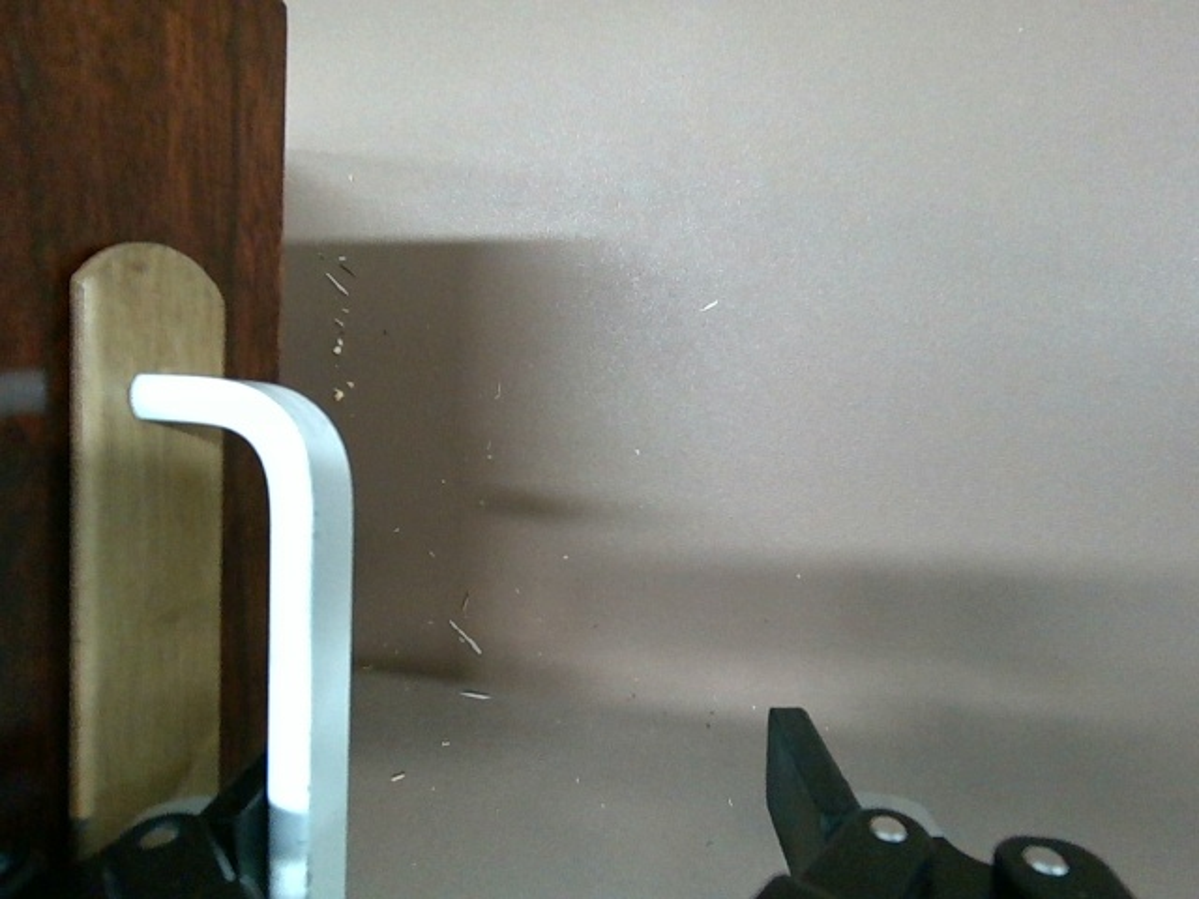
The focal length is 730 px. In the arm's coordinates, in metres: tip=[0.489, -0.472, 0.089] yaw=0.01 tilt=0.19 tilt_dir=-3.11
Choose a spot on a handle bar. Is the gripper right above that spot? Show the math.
Handle bar: at (300, 618)
Spot straight below the gripper: (629, 604)
Offset right in the picture ~ -0.026 m
Offset up in the picture ~ 0.043 m
Picture right, in the arm's axes = (cos(yaw), sin(yaw)) = (cos(0.01), sin(0.01)) = (1.000, 0.010)
Picture up, in the arm's axes = (-sin(yaw), cos(yaw)) = (-0.010, 1.000)
Move = offset right * picture right + offset up * picture up = -0.026 * (1.000, 0.010) + 0.043 * (-0.010, 1.000) = (-0.026, 0.043) m
New position = tip + move = (0.489, -0.472) + (-0.026, 0.043) = (0.463, -0.429) m
Length of the move = sqrt((-0.026)**2 + 0.043**2) = 0.050 m
Lined up (within 0.02 m)? 0.050 >= 0.02, so no
